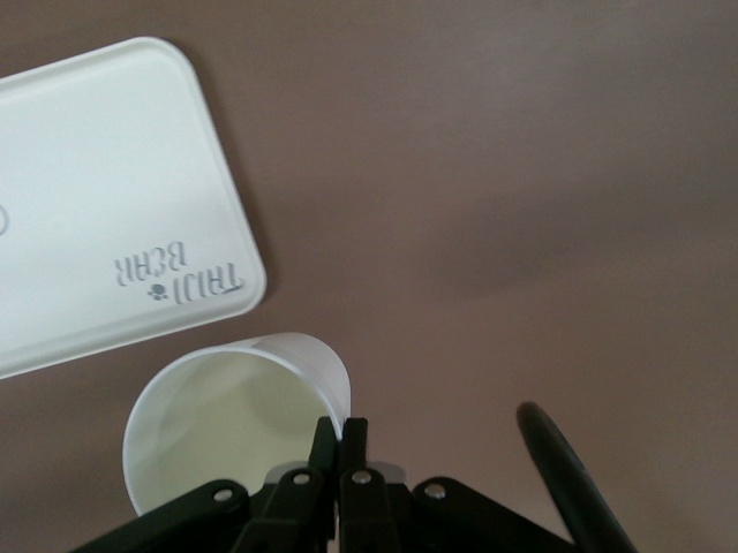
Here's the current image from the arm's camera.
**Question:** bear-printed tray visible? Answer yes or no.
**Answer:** Yes

